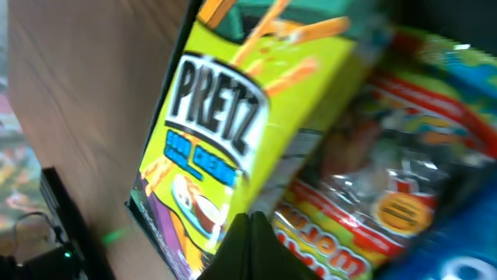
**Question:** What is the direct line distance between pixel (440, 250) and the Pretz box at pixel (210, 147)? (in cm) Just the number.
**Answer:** 10.8

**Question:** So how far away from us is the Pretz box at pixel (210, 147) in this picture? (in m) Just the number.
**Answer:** 0.111

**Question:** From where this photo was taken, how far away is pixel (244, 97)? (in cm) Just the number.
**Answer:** 9.9

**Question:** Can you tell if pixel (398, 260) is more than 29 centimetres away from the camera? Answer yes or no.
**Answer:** No

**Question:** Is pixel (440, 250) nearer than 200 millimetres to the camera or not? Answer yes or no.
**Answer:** Yes

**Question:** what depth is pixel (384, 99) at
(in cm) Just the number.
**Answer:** 12.1

